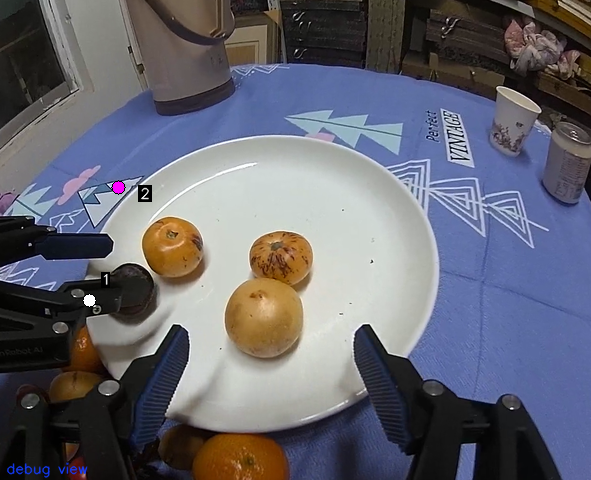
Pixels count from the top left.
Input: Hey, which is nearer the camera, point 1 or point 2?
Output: point 1
